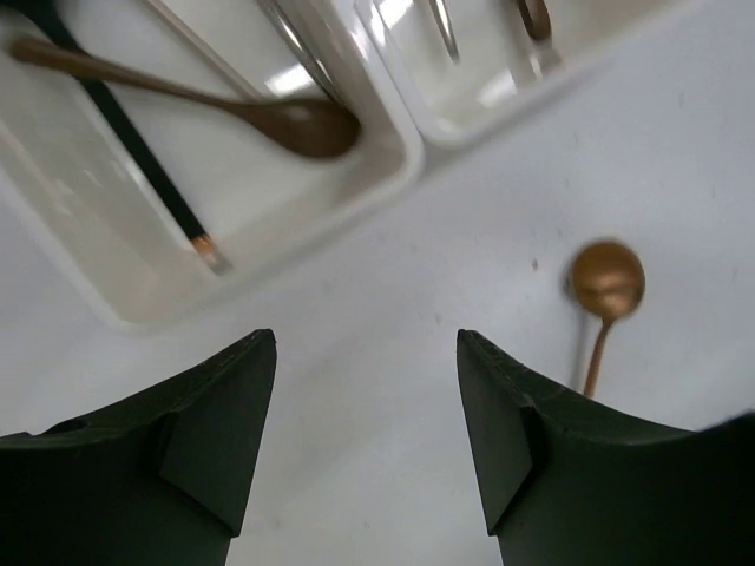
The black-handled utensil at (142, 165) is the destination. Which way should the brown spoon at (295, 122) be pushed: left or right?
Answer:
left
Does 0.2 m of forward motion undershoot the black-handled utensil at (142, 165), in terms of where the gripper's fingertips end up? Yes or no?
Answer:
No
